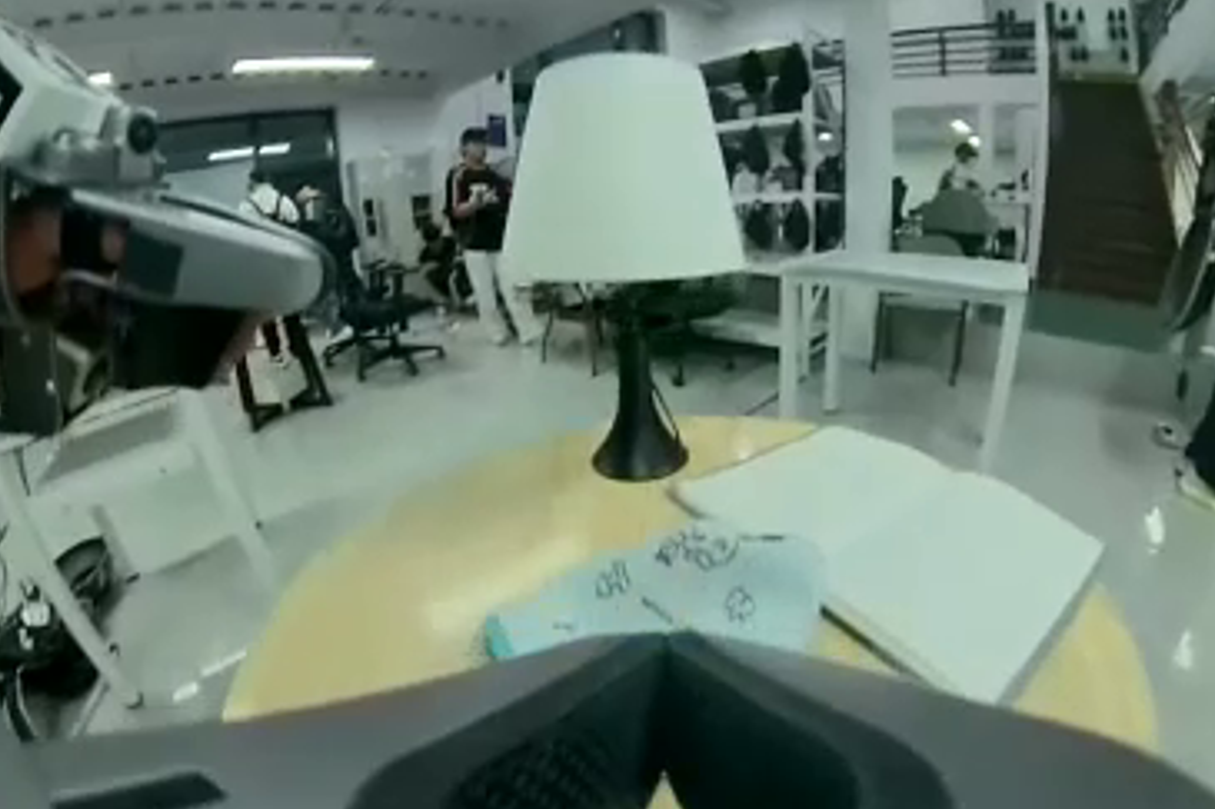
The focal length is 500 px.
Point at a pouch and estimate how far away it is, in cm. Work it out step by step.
Position in the image: (664, 597)
Edge pixels: (538, 594), (821, 585)
Apparent size = √((821 − 538)² + (594 − 585)²) = 283 px
Physical size ≈ 16.1 cm
Distance from the camera = focal length × physical size / apparent size = 500 × 16.1 / 283 = 28.4 cm
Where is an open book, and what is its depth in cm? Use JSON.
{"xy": [917, 554], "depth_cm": 33.3}
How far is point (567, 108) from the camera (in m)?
0.34
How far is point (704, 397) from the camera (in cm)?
261.4
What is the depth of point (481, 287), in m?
3.73
